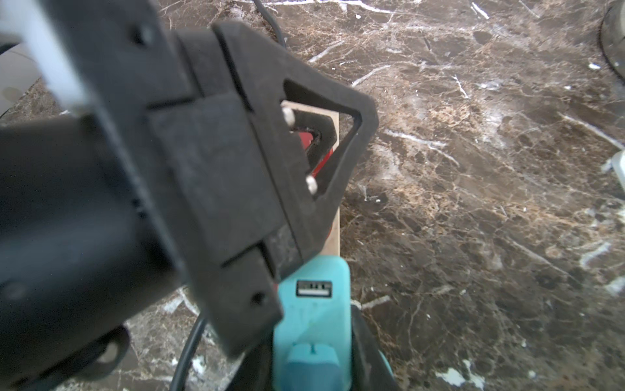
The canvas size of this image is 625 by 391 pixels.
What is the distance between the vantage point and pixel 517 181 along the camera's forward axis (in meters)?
0.16

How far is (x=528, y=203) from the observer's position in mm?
150

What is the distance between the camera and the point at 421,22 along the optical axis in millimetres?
221

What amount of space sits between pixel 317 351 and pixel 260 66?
80 millimetres

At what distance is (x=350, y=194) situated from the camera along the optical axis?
0.552ft

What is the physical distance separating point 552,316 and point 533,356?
0.03 meters

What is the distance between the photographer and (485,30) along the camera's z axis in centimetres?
20.7

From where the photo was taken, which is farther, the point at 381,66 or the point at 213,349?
the point at 381,66

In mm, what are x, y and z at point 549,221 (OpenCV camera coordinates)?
(158, 17, 144)

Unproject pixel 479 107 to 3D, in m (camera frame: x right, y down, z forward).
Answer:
(0.139, -0.066, 0.180)

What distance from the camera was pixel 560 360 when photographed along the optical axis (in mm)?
120

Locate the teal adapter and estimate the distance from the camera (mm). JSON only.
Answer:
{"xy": [311, 314], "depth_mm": 73}

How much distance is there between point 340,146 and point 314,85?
2.9 cm

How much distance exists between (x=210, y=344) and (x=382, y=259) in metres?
0.13

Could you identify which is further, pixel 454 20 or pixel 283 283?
pixel 454 20

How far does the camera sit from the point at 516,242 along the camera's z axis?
143mm

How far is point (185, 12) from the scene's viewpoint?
0.925 feet

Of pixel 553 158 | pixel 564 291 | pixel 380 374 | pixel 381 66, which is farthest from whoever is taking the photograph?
pixel 381 66
